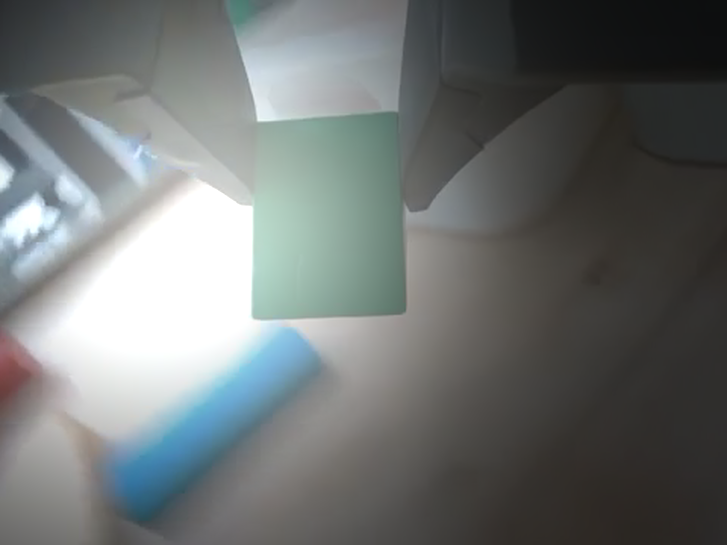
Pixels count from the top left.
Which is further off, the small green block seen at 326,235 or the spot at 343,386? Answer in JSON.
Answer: {"estimate": "spot at 343,386"}
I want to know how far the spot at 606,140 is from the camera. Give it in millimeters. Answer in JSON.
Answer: {"estimate_mm": 187}
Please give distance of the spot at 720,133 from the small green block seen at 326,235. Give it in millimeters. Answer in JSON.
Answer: {"estimate_mm": 133}
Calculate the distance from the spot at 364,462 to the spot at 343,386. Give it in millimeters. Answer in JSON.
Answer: {"estimate_mm": 30}
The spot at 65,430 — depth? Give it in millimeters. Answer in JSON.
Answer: {"estimate_mm": 222}
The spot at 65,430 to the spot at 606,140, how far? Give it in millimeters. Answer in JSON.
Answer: {"estimate_mm": 261}
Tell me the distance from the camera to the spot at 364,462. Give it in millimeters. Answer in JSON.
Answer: {"estimate_mm": 139}
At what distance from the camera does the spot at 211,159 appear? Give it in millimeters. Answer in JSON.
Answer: {"estimate_mm": 80}
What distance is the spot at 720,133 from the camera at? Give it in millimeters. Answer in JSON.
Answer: {"estimate_mm": 146}
